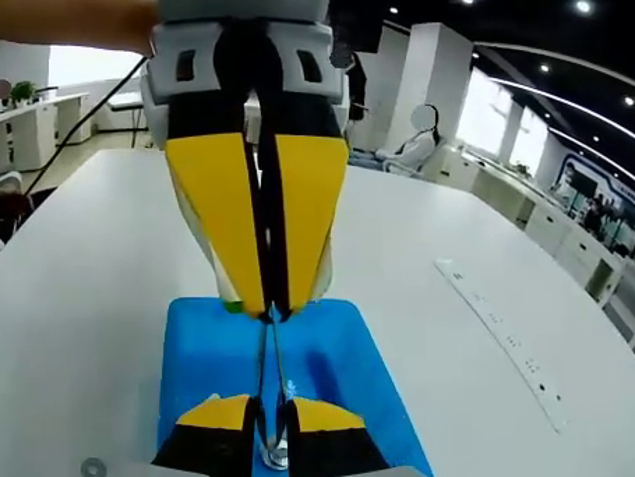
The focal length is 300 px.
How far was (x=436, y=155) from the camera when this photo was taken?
6.735 feet

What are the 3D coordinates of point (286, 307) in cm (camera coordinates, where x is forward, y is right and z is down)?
(7.5, -0.8, 1.8)

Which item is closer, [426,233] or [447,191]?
[426,233]

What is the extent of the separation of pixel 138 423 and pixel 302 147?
0.572ft

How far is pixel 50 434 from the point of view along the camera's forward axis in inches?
3.50

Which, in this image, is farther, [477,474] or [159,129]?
[477,474]

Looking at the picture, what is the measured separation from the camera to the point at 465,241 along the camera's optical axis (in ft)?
1.739

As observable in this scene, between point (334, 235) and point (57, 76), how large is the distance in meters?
4.859

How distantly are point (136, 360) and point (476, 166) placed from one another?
3.099 m

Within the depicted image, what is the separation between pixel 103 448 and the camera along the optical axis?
3.99 inches

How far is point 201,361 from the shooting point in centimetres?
17.5

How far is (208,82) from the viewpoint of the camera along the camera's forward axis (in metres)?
0.083

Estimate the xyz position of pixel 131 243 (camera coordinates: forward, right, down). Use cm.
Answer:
(27.6, -20.1, 0.2)

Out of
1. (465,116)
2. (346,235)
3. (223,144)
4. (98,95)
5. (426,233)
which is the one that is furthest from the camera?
(465,116)

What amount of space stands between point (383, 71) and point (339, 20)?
111.57 inches

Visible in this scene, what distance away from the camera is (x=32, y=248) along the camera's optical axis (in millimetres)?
215

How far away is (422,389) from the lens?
0.679ft

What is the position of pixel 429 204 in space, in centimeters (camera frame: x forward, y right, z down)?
(68.2, 27.4, -8.6)

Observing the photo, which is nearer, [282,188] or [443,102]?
[282,188]

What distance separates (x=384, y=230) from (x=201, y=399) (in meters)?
0.371

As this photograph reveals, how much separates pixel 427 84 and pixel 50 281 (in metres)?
4.201

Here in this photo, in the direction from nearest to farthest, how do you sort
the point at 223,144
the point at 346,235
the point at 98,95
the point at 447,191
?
the point at 223,144, the point at 346,235, the point at 447,191, the point at 98,95

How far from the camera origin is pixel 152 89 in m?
0.079
